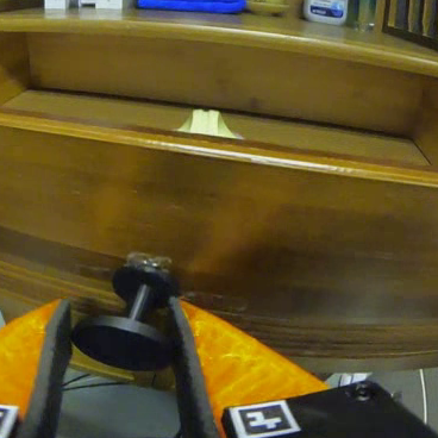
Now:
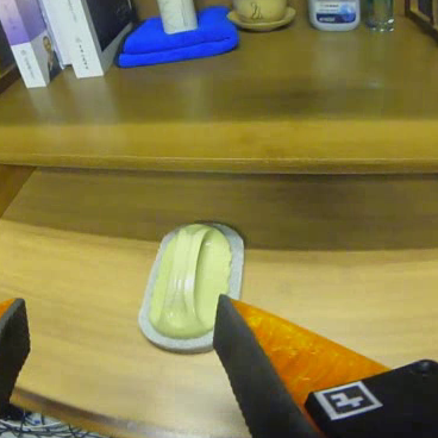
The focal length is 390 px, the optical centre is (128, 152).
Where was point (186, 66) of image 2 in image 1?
[195, 16]
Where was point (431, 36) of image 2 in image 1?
[404, 36]
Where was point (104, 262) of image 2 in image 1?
hidden
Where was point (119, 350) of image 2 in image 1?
hidden
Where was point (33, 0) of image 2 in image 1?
out of view
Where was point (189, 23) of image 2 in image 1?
out of view
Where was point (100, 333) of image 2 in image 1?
hidden
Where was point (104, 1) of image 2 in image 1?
out of view
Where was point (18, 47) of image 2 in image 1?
out of view
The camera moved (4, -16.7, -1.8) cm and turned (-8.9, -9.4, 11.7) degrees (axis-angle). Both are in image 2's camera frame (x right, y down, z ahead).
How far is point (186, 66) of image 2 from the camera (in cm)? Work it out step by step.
In image 1: (195, 16)
Lens distortion: too large to triangulate
Depth by eye: about 39.6 cm
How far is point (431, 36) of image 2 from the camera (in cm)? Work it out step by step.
In image 1: (404, 36)
Lens distortion: too large to triangulate
Depth by eye: about 33.9 cm
